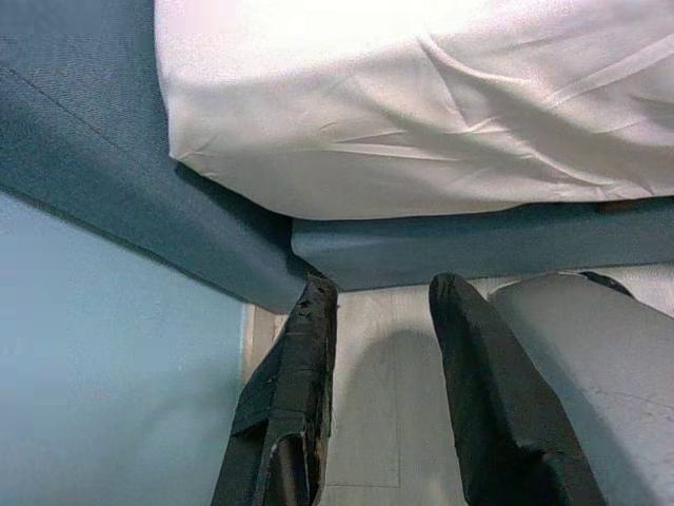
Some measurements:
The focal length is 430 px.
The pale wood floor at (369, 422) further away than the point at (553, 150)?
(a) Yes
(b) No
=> a
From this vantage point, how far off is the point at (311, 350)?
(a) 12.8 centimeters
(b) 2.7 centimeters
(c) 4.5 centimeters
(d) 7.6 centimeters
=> d
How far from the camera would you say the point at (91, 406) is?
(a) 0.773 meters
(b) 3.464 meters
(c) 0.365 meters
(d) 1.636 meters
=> c
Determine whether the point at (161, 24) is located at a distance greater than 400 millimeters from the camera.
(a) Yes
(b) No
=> b
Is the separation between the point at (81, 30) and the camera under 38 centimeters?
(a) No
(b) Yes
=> b
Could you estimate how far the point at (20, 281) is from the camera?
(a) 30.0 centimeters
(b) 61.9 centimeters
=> a
